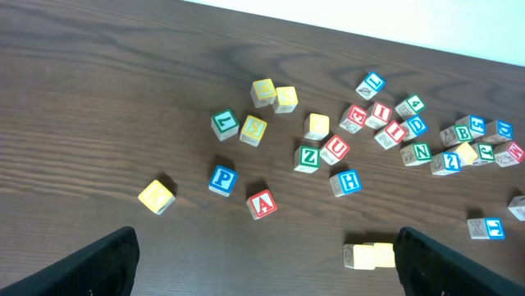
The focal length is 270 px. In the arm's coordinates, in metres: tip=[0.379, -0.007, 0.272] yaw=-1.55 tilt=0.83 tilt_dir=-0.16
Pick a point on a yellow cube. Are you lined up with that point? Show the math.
Yellow cube: pixel (157, 197)
Spot straight below the gripper: (221, 245)
Error right in the picture: about -0.083 m
Error up in the picture: about 0.055 m
Picture right, in the arm's axes = (cos(yaw), sin(yaw)) = (cos(-1.55), sin(-1.55)) = (0.021, -1.000)
Picture up, in the arm's axes = (-sin(yaw), cos(yaw)) = (1.000, 0.021)
Move = error right * picture right + error up * picture up = -0.083 * (0.021, -1.000) + 0.055 * (1.000, 0.021) = (0.053, 0.084) m
Goal = tip + move = (0.379, -0.007) + (0.053, 0.084) = (0.432, 0.077) m
Length of the move = sqrt(0.053^2 + 0.084^2) = 0.099 m
Lined up (within 0.02 m)? 0.099 >= 0.02, so no
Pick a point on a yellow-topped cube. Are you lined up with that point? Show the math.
Yellow-topped cube: pixel (263, 93)
Spot straight below the gripper: (221, 245)
Error right in the picture: about 0.047 m
Error up in the picture: about 0.216 m
Picture right, in the arm's axes = (cos(yaw), sin(yaw)) = (cos(-1.55), sin(-1.55)) = (0.021, -1.000)
Picture up, in the arm's axes = (-sin(yaw), cos(yaw)) = (1.000, 0.021)
Move = error right * picture right + error up * picture up = 0.047 * (0.021, -1.000) + 0.216 * (1.000, 0.021) = (0.217, -0.042) m
Goal = tip + move = (0.379, -0.007) + (0.217, -0.042) = (0.596, -0.049) m
Length of the move = sqrt(0.217^2 + (-0.042)^2) = 0.221 m
Lined up (within 0.02 m)? 0.221 >= 0.02, so no
